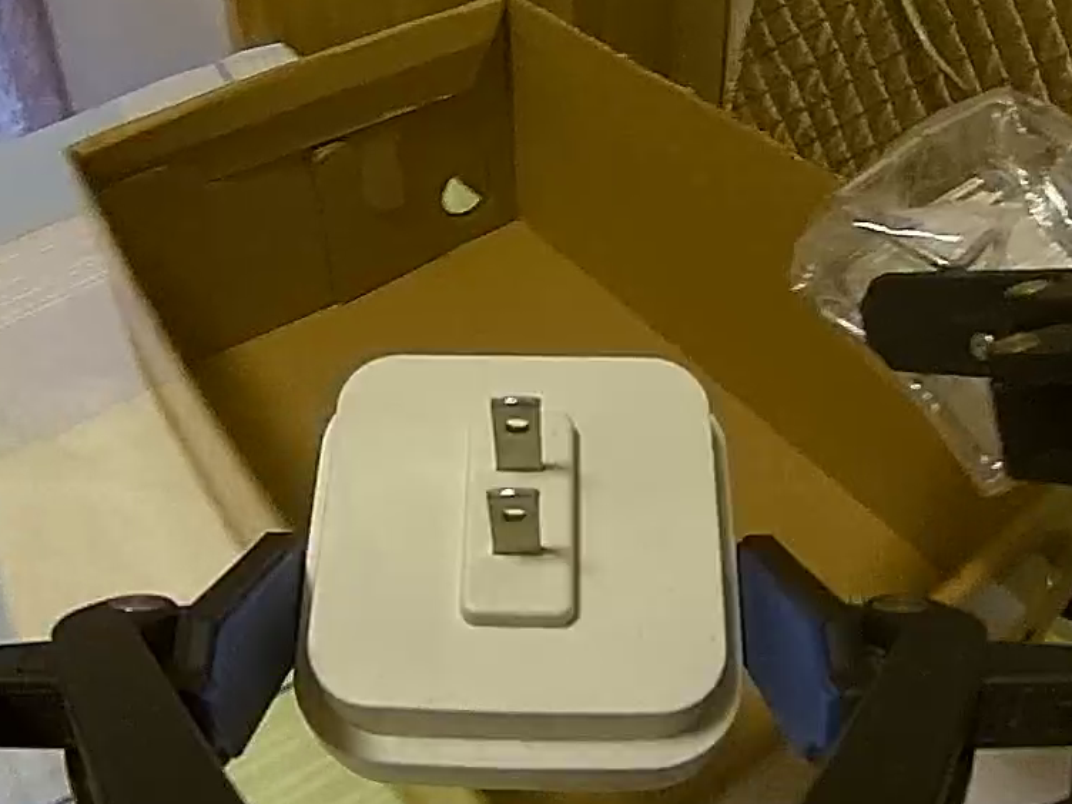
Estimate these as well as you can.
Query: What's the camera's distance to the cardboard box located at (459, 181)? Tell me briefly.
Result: Roughly 0.509 m from the viewpoint.
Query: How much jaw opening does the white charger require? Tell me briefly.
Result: Maybe 0.055 m.
